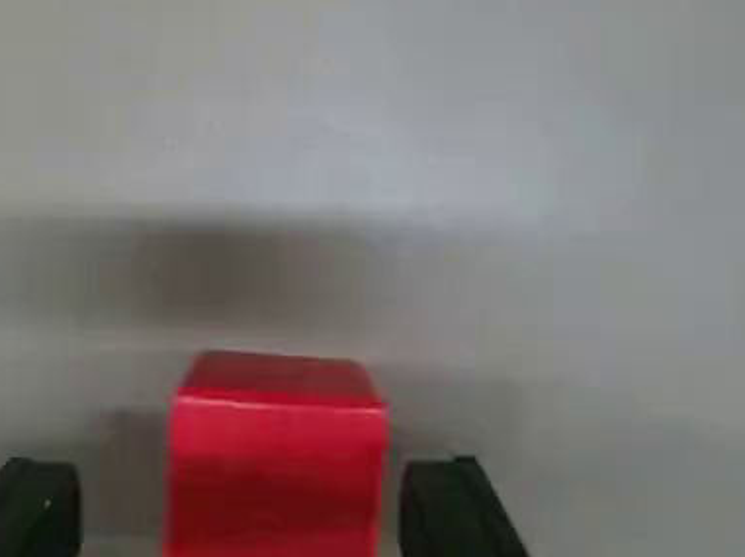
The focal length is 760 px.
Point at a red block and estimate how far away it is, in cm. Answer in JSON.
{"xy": [278, 479], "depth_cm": 17.1}
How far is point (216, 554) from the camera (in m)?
0.171
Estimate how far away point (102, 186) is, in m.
0.214
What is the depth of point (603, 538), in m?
0.220
